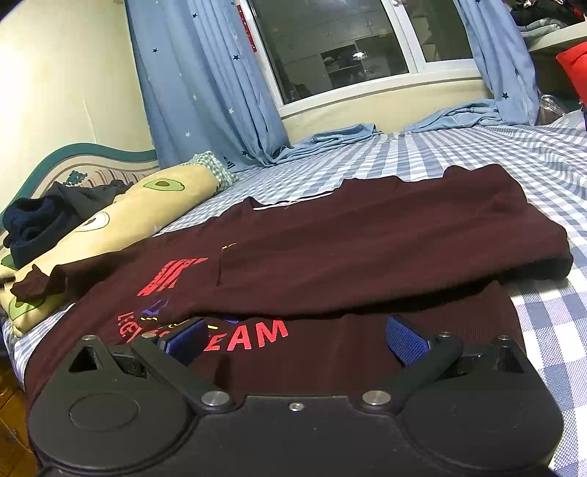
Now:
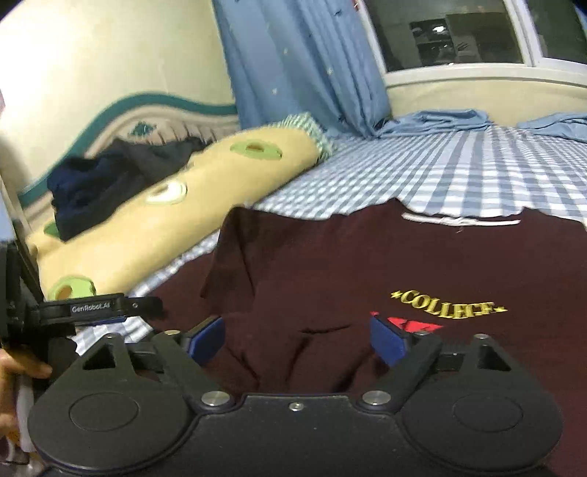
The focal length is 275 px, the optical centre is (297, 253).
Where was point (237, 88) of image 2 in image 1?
[156, 134]
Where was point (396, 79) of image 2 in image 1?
[291, 109]
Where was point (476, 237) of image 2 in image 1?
[298, 207]
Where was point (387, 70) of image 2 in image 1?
[284, 103]
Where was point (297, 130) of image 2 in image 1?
[199, 166]
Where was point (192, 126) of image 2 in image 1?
[118, 172]
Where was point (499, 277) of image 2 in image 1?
[297, 223]
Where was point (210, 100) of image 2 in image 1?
[132, 147]
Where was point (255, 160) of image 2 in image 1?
[162, 193]
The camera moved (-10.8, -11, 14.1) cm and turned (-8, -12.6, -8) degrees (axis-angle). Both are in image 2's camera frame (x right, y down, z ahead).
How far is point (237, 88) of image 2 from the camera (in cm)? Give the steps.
Same point in image 1: (156, 134)
Lens distortion: too large to triangulate
Estimated depth ≈ 148.1 cm
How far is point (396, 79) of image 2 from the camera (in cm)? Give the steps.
Same point in image 1: (291, 109)
Lens distortion: too large to triangulate
Estimated depth ≈ 109.0 cm
